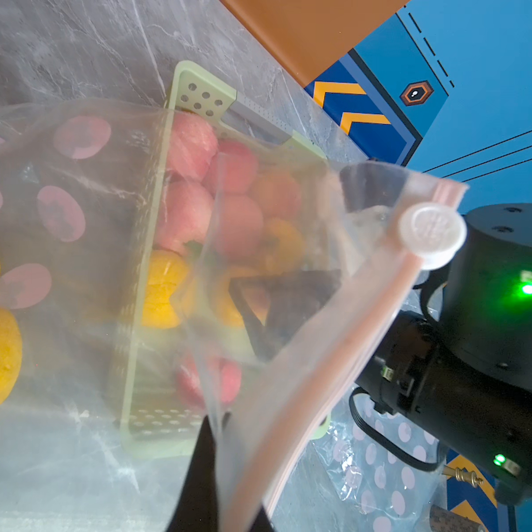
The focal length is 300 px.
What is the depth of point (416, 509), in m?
0.505
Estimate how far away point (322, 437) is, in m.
0.401
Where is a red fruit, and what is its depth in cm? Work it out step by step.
Pixel: (193, 142)
Edge pixels: (184, 179), (200, 116)
Apparent span = sqrt((200 - 184)**2 + (179 - 116)**2) = 65 px
Real span ~ 6.2 cm
Distance = focal length * real span / apparent span = 300 * 6.2 / 65 = 28.6 cm
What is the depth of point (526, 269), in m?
0.113
